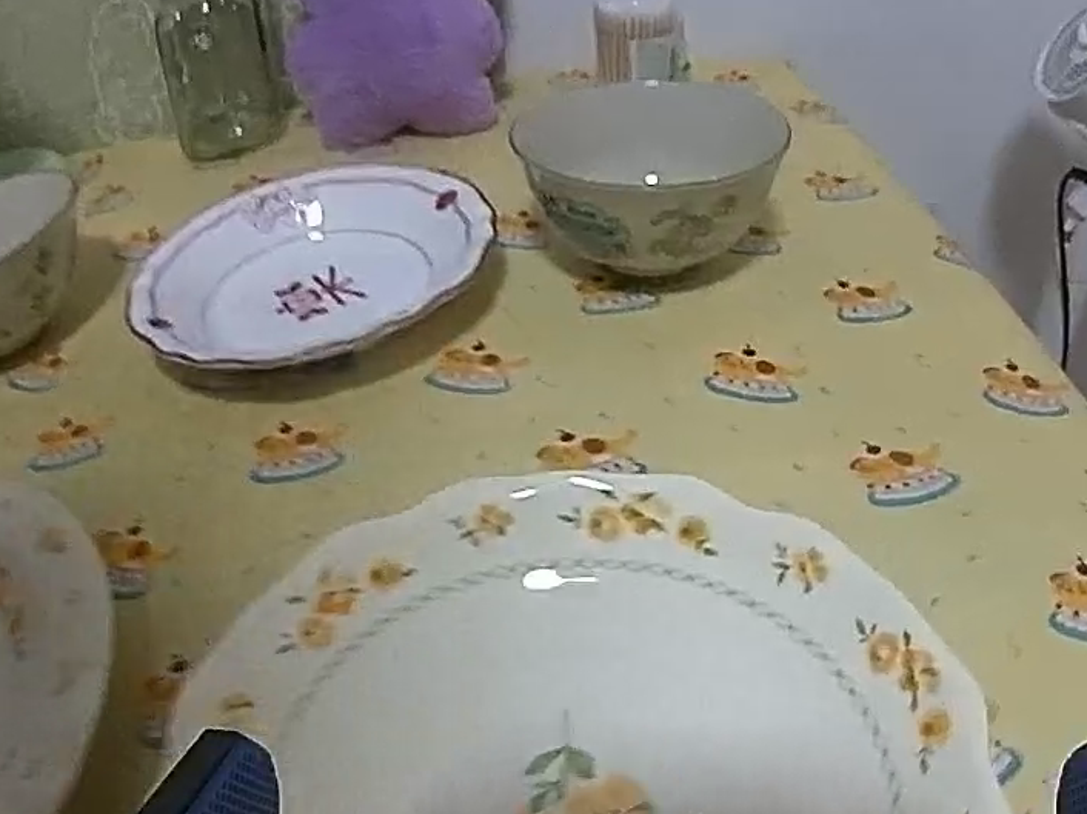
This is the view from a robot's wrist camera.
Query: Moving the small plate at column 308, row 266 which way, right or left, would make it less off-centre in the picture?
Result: right
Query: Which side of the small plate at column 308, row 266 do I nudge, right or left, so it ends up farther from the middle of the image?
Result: right
